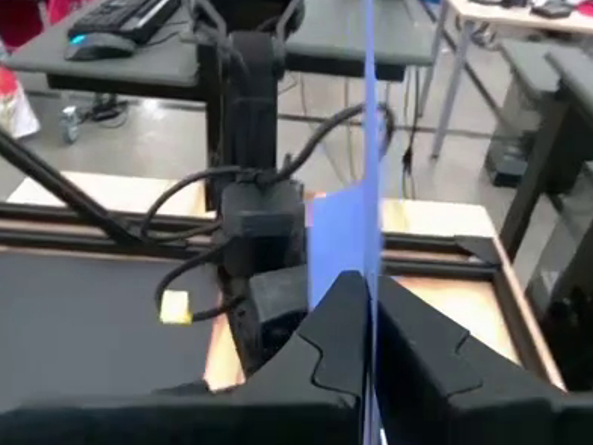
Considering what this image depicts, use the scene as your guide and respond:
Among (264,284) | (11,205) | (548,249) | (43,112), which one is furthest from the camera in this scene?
(43,112)

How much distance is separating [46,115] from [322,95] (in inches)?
57.44

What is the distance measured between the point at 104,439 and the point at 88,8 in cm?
126.4

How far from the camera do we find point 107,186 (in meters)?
0.800

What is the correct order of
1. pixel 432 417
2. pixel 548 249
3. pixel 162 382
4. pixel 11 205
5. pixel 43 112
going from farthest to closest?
pixel 43 112, pixel 548 249, pixel 11 205, pixel 162 382, pixel 432 417

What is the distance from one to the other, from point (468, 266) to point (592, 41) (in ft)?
6.441

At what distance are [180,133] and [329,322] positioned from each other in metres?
2.553

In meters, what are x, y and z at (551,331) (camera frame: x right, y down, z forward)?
(0.725, 0.309, 1.355)

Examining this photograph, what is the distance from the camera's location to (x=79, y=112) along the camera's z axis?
2515mm

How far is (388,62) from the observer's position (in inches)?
34.25

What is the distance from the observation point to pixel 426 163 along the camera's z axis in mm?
2472

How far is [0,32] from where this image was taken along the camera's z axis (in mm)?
2209

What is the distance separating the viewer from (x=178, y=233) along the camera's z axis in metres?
0.704

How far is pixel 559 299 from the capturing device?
1.335 meters

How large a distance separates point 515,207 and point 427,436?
1.114 meters

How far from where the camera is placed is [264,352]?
317mm

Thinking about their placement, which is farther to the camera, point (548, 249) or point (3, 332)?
point (548, 249)

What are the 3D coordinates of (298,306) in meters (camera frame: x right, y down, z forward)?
(0.001, 0.051, 0.300)

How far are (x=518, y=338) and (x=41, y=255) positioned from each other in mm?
626

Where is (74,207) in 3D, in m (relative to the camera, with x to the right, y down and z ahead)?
(-0.279, -0.019, 0.633)

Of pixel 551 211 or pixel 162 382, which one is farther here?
pixel 551 211

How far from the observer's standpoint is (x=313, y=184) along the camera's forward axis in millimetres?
2174

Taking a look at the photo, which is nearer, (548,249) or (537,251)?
(548,249)
